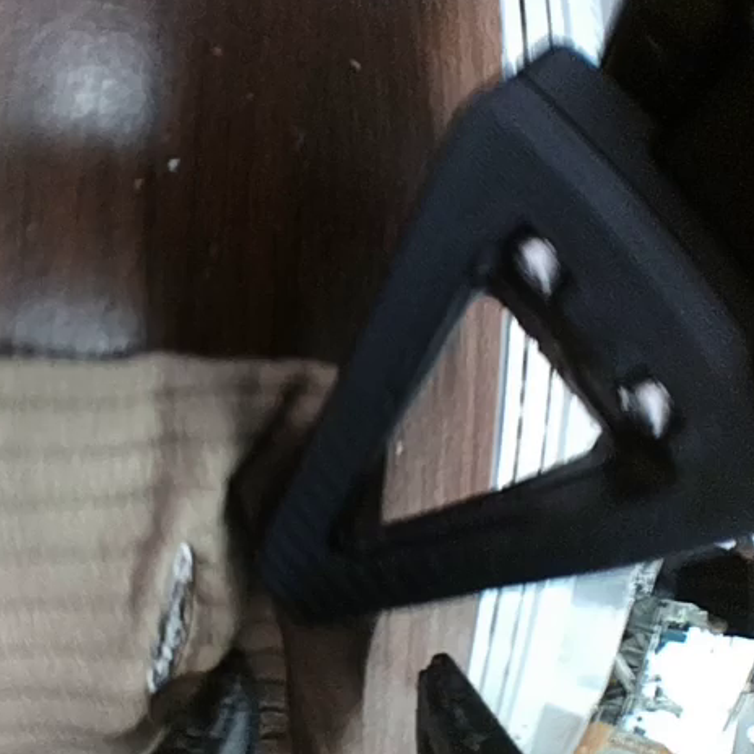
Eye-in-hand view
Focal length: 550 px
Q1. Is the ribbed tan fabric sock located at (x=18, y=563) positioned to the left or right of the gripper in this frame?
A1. left

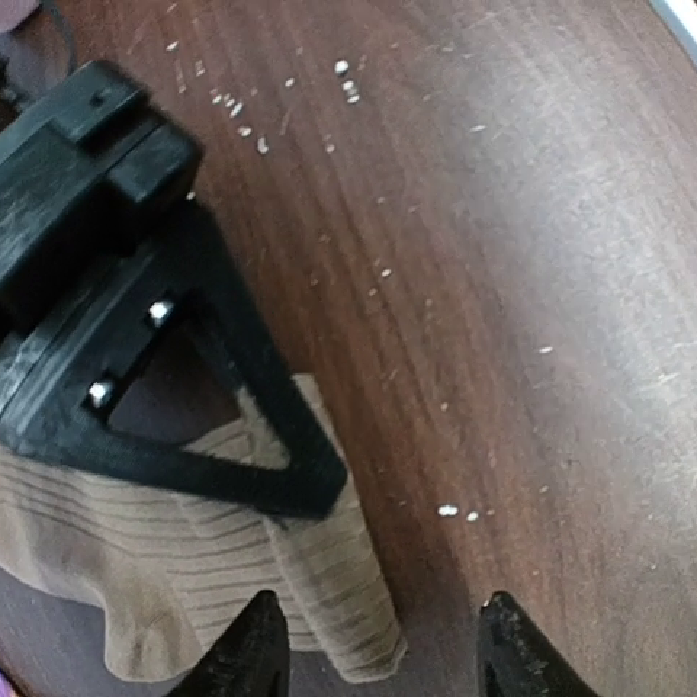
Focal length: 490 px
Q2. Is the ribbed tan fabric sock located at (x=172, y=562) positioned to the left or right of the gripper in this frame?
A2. left

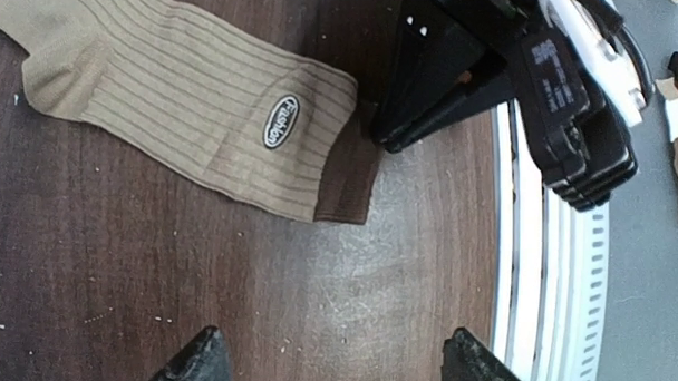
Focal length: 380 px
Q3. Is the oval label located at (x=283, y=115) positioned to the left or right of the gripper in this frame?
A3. left

